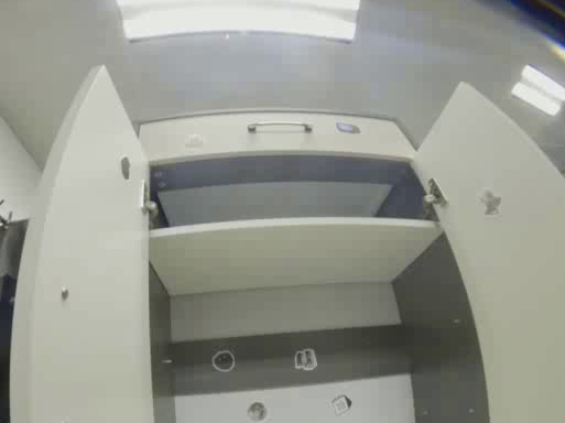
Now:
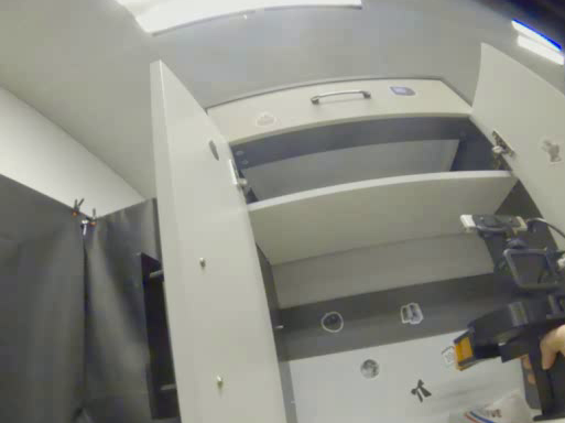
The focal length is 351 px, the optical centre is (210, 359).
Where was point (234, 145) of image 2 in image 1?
[154, 165]
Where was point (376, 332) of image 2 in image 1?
[267, 375]
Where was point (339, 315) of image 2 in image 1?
[232, 355]
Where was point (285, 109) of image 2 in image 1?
[218, 134]
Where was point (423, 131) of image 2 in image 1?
[356, 172]
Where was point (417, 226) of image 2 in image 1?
[327, 270]
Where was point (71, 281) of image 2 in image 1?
out of view
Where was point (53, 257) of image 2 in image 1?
out of view
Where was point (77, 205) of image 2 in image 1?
out of view
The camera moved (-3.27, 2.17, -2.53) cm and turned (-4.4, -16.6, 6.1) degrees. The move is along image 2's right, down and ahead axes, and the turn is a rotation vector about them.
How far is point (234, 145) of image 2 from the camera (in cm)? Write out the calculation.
In image 1: (154, 165)
Lens distortion: too large to triangulate
Depth by eye ≈ 52.7 cm
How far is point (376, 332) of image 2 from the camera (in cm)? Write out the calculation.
In image 1: (267, 375)
Lens distortion: too large to triangulate
Depth by eye ≈ 65.6 cm
